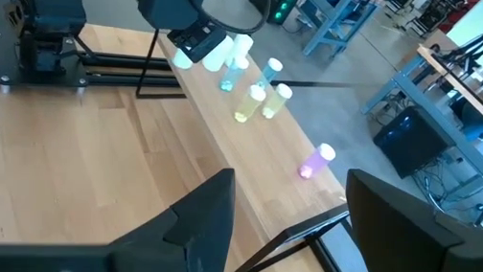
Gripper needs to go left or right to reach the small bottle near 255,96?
Left
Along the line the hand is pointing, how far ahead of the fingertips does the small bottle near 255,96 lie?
349 millimetres
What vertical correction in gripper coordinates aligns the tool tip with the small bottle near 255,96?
Down by 50 millimetres
